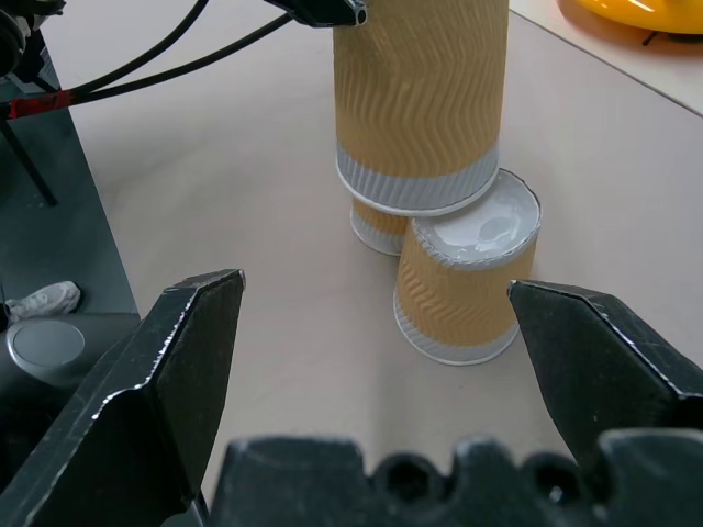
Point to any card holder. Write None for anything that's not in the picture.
None
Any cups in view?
yes
